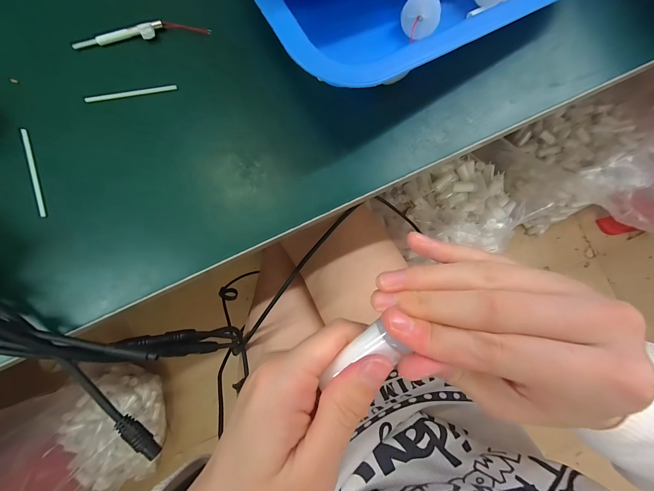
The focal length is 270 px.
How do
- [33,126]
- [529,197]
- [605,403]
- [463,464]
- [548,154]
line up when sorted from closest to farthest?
[605,403]
[33,126]
[463,464]
[548,154]
[529,197]

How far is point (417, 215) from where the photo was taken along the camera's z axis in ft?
1.846

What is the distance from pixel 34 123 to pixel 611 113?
3.581 ft

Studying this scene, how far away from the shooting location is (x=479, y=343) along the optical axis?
0.108 m

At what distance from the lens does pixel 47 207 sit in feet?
0.600

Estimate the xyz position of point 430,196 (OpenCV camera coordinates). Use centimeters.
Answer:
(22.1, -10.4, 58.6)

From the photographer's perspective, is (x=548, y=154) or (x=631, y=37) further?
(x=548, y=154)

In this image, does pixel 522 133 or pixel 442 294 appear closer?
pixel 442 294

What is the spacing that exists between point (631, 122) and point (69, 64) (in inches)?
41.28

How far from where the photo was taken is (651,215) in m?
0.660

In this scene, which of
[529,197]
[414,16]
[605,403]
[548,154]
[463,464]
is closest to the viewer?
[605,403]

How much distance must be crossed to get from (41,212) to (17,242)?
0.094ft

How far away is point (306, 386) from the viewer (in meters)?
0.117

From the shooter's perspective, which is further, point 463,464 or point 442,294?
point 463,464

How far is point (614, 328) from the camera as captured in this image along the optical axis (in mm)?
100

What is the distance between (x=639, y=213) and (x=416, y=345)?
929 mm

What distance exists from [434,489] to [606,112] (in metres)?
0.976

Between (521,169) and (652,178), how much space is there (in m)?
0.259

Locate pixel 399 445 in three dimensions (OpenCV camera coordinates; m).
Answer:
(0.067, 0.184, 0.253)

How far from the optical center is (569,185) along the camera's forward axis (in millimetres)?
725

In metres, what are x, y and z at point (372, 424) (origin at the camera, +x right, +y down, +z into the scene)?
(0.044, 0.173, 0.266)

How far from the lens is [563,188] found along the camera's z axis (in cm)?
74.3

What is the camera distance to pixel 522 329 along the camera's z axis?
0.343ft
